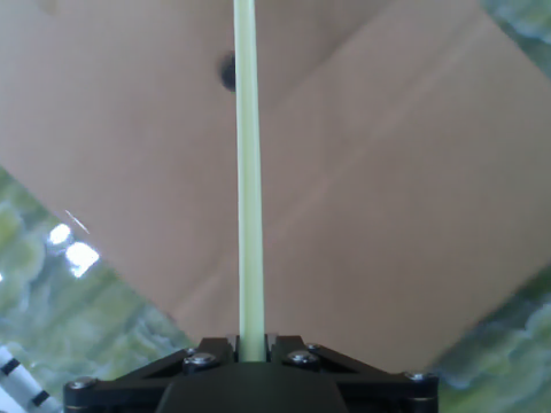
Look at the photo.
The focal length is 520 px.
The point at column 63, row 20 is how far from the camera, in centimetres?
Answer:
around 35.9cm
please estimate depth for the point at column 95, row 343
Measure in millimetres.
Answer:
around 454mm
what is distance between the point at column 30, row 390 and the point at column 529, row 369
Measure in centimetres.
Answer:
around 43.7cm
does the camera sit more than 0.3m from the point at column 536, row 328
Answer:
yep
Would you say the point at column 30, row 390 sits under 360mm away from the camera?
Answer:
nope
